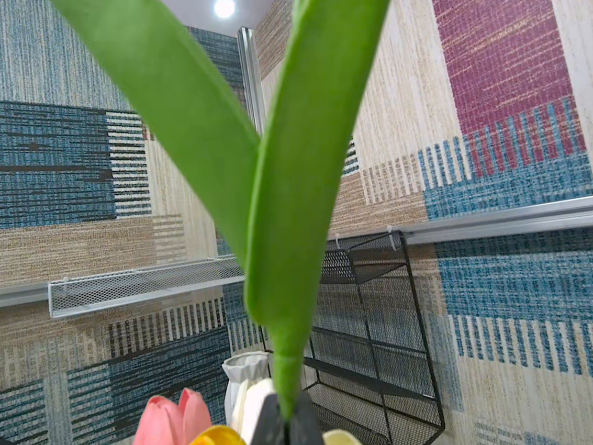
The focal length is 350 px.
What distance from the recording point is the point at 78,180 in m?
0.68

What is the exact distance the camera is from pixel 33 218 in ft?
2.05

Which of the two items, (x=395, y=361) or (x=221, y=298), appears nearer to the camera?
(x=395, y=361)

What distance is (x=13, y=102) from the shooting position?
0.63 m

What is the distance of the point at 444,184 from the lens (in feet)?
1.80

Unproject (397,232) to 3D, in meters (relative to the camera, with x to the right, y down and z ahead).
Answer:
(0.160, 0.015, 0.569)

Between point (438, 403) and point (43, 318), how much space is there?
2.243ft

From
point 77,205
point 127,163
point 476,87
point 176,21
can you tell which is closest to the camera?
point 176,21

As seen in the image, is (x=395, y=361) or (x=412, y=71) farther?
(x=395, y=361)

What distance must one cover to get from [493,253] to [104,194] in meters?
0.70

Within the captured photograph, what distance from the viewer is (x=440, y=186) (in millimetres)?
555

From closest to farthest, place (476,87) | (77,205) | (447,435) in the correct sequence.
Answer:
(476,87) < (447,435) < (77,205)

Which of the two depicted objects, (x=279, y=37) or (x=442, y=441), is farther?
(x=279, y=37)

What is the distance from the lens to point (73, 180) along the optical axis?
670 millimetres

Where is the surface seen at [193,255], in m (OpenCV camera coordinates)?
(-0.235, 0.069, 0.797)

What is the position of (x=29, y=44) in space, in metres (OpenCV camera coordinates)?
(-0.508, -0.316, 0.650)

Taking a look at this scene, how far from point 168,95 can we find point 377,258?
1.915 ft

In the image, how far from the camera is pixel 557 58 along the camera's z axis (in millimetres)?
417

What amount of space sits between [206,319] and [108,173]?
35.9 cm

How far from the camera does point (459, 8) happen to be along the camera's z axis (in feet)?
1.61

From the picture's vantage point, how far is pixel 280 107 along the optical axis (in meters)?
0.07

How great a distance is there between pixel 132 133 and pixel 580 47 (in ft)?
2.47

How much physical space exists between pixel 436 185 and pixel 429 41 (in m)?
0.20
